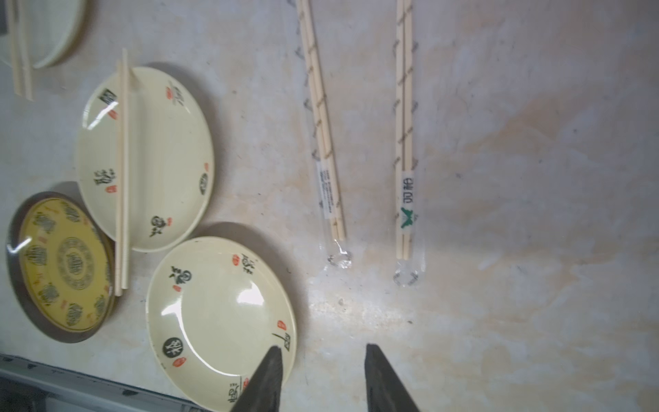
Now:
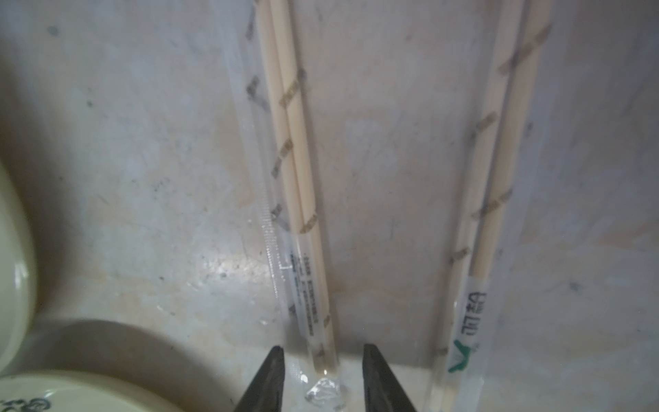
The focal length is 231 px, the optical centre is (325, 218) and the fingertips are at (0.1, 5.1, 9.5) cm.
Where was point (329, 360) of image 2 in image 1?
[339, 229]
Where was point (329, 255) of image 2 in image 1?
[338, 172]
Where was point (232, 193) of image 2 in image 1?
[295, 147]
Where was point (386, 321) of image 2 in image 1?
[368, 206]
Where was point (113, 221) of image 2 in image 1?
[242, 166]
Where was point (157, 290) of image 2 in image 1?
[256, 201]
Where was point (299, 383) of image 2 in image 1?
[324, 252]
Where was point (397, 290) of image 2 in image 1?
[371, 186]
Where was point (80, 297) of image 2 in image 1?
[219, 209]
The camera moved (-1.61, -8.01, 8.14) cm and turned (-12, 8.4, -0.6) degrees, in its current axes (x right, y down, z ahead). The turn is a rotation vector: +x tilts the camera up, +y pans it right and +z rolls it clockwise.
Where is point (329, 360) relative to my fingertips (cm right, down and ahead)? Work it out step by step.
Match in image 1: (339, 229)
Lens distortion: small
Without the rotation = (339, 229) rotated by (12, -8.4, 0.6) degrees = (305, 180)
Parallax in y = 180 − 360 = -180 px
Pixels from centre = 180 − 218 = -38 px
Depth = (focal length × move down − pixels from centre × move ahead) ÷ parallax = (231 × (-8.01) − (-38) × 8.14) ÷ (-180) = (-1850.31 − (-309.32)) ÷ (-180) = -1540.99 ÷ (-180) = 8.6 cm
Right of the camera ≈ 0.2 cm
Down from the camera ≈ 4.9 cm
Offset = (right, down, depth) − fingertips = (0.2, 4.9, 8.6) − (0.1, 5.1, 9.5) = (0.1, -0.2, -0.9) cm
Would closing now pinch that exact spot? yes
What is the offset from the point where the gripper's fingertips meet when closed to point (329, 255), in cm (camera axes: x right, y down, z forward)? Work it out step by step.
Match in image 1: (338, 172)
Lens distortion: small
Without the rotation = (338, 172) rotated by (12, -8.4, 0.6) degrees = (304, 118)
Parallax in y = 118 − 255 = -137 px
Pixels from centre = 118 − 218 = -100 px
Depth = (focal length × move down − pixels from centre × move ahead) ÷ parallax = (231 × (-8.01) − (-100) × 8.14) ÷ (-137) = (-1850.31 − (-814)) ÷ (-137) = -1036.31 ÷ (-137) = 7.6 cm
Right of the camera = (x − centre x) × depth ÷ focal length = (329 − 325) × 7.6 ÷ 231 = 0.1 cm
Down from the camera = (y − centre y) × depth ÷ focal length = (255 − 218) × 7.6 ÷ 231 = 1.2 cm
Offset = (right, down, depth) − fingertips = (0.1, 1.2, 7.6) − (0.1, 5.1, 9.5) = (0.0, -3.9, -1.9) cm
Would closing now pinch that exact spot? no
